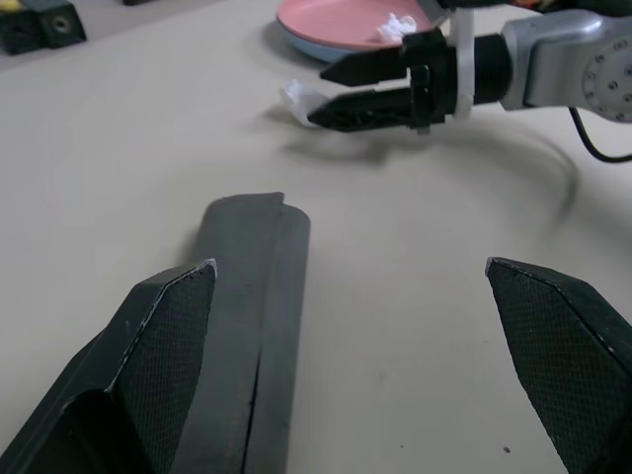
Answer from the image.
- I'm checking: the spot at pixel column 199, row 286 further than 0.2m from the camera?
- No.
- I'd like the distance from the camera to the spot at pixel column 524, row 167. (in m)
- 0.304m.
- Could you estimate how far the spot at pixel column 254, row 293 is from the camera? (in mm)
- 177mm.
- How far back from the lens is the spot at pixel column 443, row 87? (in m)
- 0.264m.
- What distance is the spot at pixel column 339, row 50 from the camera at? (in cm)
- 39.5cm.
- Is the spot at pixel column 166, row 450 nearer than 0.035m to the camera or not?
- No.
